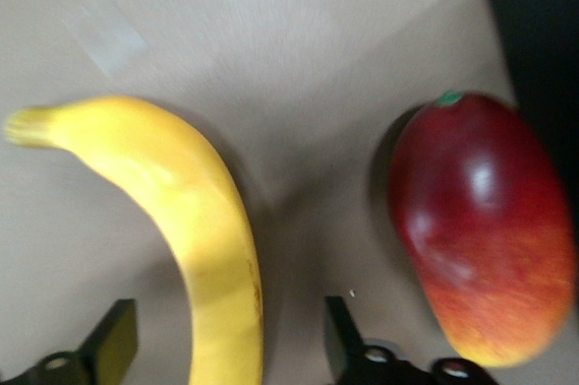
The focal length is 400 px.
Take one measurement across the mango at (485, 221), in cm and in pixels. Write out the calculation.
Actual size ≈ 10.9 cm
Endpoints: (431, 103), (543, 348)
Size in the image = √((543 - 431)² + (348 - 103)²) = 269 px
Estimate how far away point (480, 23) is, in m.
0.180
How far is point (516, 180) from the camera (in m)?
0.137
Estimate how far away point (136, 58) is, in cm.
17.7
